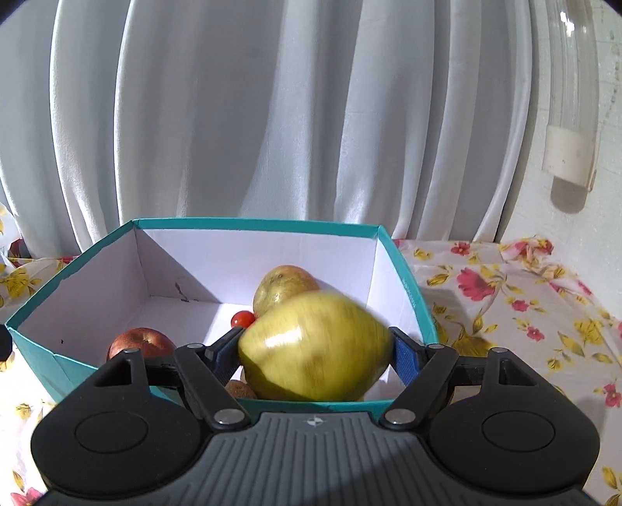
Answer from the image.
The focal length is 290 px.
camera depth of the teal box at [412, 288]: 19.1 cm
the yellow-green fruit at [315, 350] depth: 10.1 cm
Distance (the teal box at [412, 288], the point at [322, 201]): 29.6 cm
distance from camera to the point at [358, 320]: 10.9 cm
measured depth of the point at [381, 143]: 40.4 cm
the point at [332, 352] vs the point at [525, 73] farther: The point at [525, 73]
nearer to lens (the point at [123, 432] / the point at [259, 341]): The point at [123, 432]
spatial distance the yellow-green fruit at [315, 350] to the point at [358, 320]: 2.0 cm
